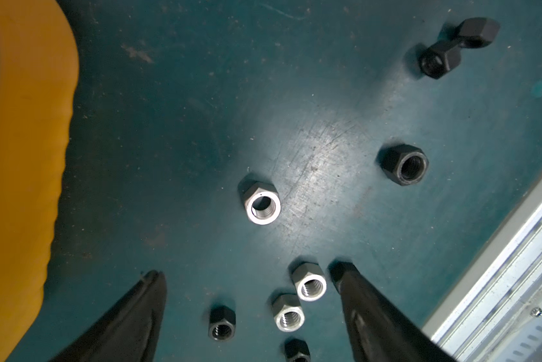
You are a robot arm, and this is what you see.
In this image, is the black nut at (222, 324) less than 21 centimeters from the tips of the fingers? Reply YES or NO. YES
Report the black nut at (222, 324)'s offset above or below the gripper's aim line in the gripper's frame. 9.2 centimeters down
